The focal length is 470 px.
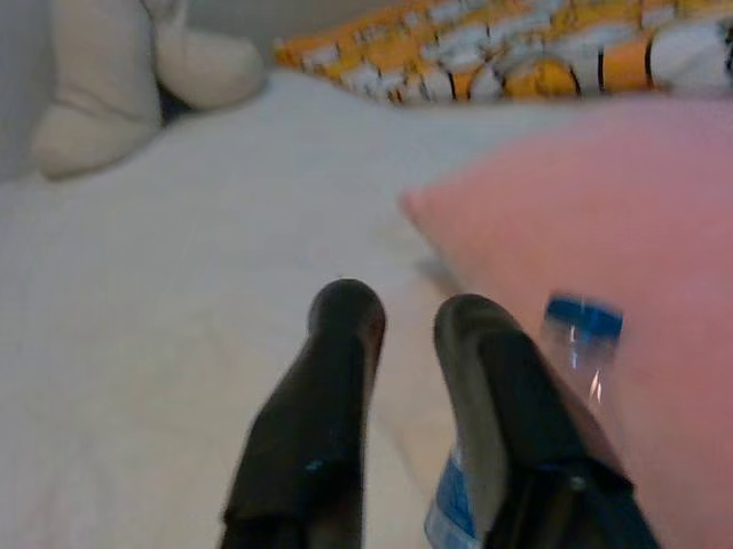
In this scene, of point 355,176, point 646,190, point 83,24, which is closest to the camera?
point 646,190

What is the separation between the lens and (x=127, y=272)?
0.544 m

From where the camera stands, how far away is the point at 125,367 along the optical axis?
1.380 ft

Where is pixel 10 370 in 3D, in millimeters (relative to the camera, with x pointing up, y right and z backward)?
(-94, -359, -456)

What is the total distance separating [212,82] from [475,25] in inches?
20.64

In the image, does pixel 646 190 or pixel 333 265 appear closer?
pixel 646 190

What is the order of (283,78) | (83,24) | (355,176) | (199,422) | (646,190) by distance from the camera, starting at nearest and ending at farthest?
(646,190) → (199,422) → (355,176) → (83,24) → (283,78)

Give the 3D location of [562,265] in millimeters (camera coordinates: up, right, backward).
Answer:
(4, 92, -224)

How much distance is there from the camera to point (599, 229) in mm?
220

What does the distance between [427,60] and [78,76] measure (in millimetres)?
631

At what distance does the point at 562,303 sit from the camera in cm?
18.9

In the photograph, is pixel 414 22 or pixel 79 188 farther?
pixel 414 22

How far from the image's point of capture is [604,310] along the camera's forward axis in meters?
0.178

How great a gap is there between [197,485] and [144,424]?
0.272 feet

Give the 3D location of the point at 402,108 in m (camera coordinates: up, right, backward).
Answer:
(0.261, 0.047, -0.723)

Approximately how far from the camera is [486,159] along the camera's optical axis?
1.029 ft

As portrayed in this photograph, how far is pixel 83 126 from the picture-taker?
835 mm

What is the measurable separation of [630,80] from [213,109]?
2.400 ft

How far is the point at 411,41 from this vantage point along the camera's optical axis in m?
0.921

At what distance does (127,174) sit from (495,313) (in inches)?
33.97

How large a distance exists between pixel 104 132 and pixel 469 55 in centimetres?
65.7

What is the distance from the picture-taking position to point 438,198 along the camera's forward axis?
32.8 cm

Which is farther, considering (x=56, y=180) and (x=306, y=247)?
(x=56, y=180)
